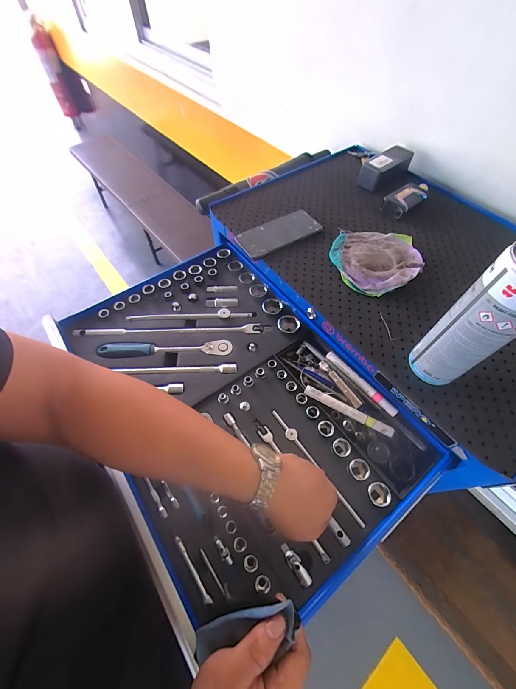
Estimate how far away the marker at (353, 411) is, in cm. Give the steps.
Edges: (304, 389), (393, 434)
Actual size parallel to the image plane: about 15.7 cm
Apparent size = sqrt((393 - 304)^2 + (434 - 389)^2) = 100 px
Focal length: about 280 px
Distance = focal length * actual size / apparent size = 280 * 15.7 / 100 = 44.0 cm
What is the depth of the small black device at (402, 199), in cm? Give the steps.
Edges: (385, 212), (425, 183)
Actual size parallel to the image plane: about 10.4 cm
Apparent size = sqrt((425 - 385)^2 + (212 - 183)^2) = 49 px
Distance = focal length * actual size / apparent size = 280 * 10.4 / 49 = 59.4 cm
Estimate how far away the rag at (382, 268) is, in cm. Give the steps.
Edges: (331, 263), (424, 263)
Actual size parallel to the image plane: about 16.6 cm
Apparent size = 424 - 331 = 93 px
Distance = focal length * actual size / apparent size = 280 * 16.6 / 93 = 50.0 cm
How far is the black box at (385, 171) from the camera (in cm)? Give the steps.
Edges: (357, 185), (412, 150)
Actual size parallel to the image plane: about 14.4 cm
Apparent size = sqrt((412 - 357)^2 + (185 - 150)^2) = 65 px
Distance = focal length * actual size / apparent size = 280 * 14.4 / 65 = 62.0 cm
